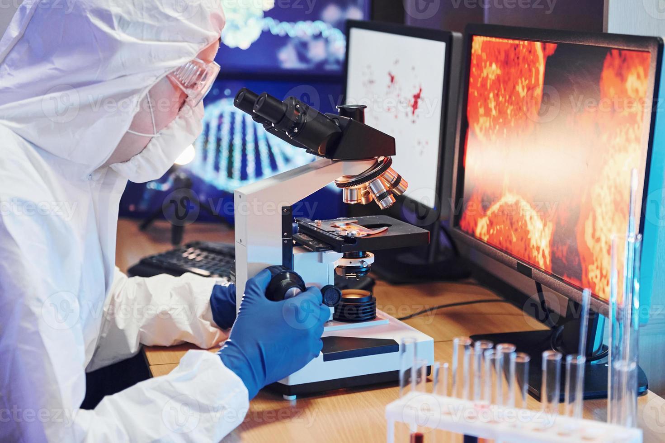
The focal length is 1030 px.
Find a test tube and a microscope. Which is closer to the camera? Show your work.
Test tube: pixel (623, 329), depth: about 99.5 cm
Microscope: pixel (327, 240), depth: about 129.0 cm
Comparison: 99.5 < 129.0
Answer: test tube
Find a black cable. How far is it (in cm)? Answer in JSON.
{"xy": [453, 305], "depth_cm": 153.3}
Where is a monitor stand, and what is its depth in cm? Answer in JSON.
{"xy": [535, 367], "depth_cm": 127.3}
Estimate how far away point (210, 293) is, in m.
1.435
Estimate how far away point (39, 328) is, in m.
1.124
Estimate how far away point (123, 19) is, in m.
1.184
